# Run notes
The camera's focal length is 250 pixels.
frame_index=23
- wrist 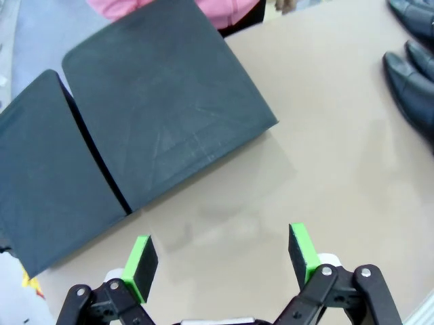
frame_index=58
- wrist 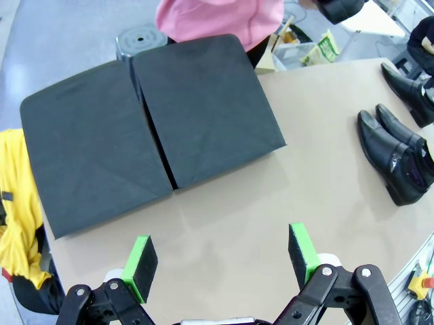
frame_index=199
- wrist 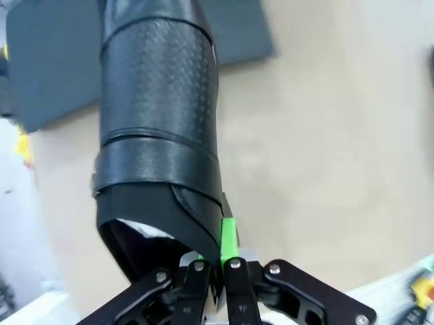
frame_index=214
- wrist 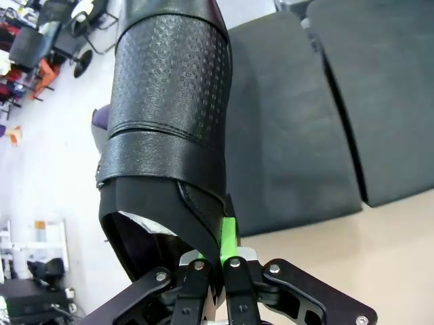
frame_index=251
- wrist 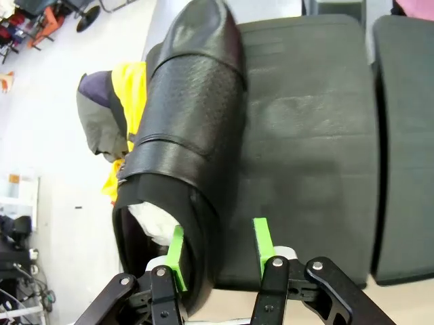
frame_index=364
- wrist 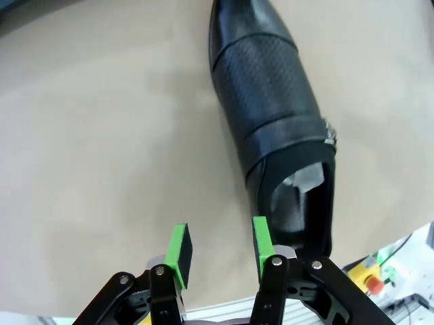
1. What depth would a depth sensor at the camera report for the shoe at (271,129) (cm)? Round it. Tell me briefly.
Estimated at 17 centimetres.
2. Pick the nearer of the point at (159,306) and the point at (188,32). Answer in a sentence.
Pretty sure it's the point at (159,306).
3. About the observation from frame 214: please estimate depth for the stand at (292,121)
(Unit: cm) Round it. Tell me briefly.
Roughly 27 centimetres from the viewpoint.
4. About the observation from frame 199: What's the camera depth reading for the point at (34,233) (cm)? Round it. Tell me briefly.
Approximately 139 centimetres.
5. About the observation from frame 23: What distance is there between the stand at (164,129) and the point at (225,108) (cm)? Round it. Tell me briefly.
approx 8 centimetres
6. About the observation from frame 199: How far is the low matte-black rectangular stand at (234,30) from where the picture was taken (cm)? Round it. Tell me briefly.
Maybe 29 centimetres.
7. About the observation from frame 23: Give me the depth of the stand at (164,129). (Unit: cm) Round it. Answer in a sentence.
The depth is 30 centimetres.
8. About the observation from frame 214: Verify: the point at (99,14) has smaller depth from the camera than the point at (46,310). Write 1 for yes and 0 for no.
0
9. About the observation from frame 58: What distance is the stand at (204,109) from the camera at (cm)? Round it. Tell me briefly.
Around 42 centimetres.
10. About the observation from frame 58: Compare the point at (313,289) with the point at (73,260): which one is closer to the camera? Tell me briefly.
The point at (313,289), by the look of it.
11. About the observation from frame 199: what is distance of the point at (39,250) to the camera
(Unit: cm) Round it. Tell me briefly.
Roughly 139 centimetres from the viewpoint.
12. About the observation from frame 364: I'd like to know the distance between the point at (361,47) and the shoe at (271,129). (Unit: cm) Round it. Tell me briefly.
Close to 20 centimetres.
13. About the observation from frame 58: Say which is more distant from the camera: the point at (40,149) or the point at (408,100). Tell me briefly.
Farther: the point at (408,100)
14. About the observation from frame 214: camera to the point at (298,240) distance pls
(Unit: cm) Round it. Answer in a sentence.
That's 32 centimetres.
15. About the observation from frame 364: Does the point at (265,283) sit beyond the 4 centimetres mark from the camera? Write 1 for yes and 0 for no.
1
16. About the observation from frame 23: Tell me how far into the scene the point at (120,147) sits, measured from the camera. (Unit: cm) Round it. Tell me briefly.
Approximately 29 centimetres.
